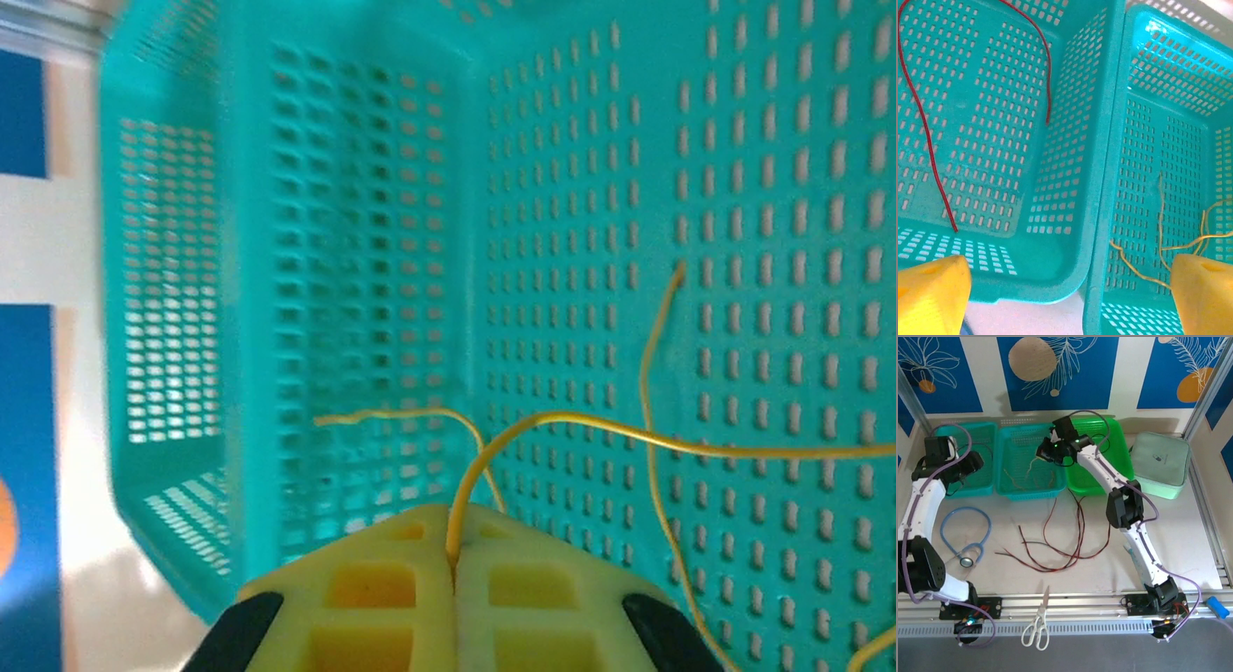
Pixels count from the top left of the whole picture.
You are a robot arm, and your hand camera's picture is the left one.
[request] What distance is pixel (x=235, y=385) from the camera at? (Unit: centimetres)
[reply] 22.5 cm
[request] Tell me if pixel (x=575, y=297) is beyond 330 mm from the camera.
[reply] no
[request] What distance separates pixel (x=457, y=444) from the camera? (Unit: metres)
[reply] 0.268 m
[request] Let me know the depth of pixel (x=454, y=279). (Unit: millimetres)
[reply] 263 mm
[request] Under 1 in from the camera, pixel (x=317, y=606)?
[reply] no
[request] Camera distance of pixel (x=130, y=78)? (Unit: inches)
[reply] 15.9 in
